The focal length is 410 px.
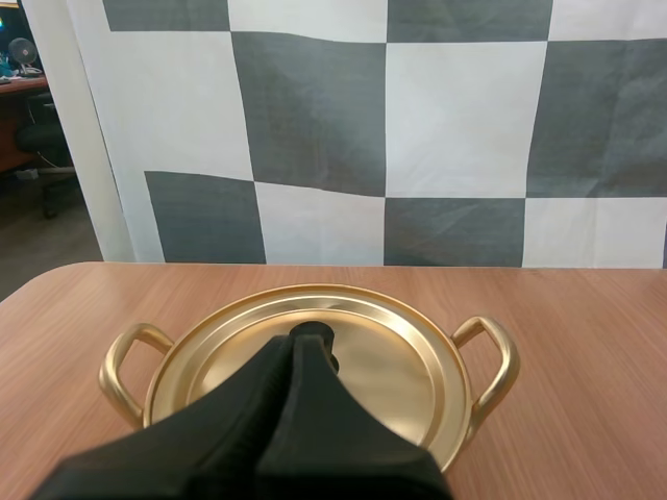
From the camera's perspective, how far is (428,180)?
439 millimetres

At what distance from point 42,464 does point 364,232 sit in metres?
0.34

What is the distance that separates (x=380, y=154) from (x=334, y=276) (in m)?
0.14

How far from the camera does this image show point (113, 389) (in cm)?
19.2

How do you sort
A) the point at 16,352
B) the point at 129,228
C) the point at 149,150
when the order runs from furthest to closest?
the point at 129,228 → the point at 149,150 → the point at 16,352

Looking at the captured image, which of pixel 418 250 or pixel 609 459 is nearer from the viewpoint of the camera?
pixel 609 459

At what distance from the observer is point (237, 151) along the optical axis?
1.505ft

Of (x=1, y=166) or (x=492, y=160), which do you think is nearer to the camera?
(x=492, y=160)

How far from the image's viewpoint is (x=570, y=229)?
1.466ft

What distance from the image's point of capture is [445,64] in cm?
40.3

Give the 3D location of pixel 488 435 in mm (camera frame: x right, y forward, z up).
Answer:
(99, 270, -126)

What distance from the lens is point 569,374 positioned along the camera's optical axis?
31.6 centimetres

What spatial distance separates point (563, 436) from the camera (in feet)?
0.88

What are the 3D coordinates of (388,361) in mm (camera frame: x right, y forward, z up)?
(28, 240, -67)

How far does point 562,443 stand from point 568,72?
340 millimetres

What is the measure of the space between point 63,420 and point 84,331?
0.348ft

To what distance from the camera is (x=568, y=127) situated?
41.5cm
